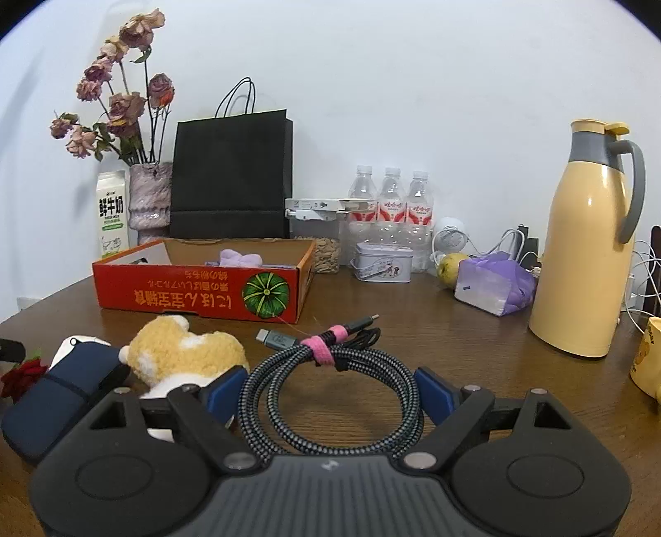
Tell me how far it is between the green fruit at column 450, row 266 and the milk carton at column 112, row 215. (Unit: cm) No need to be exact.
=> 71 cm
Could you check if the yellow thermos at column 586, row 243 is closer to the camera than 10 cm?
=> no
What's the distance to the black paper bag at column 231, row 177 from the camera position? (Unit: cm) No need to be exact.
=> 55 cm
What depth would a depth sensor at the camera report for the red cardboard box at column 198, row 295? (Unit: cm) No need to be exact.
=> 37 cm
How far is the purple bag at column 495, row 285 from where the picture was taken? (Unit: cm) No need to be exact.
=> 43 cm
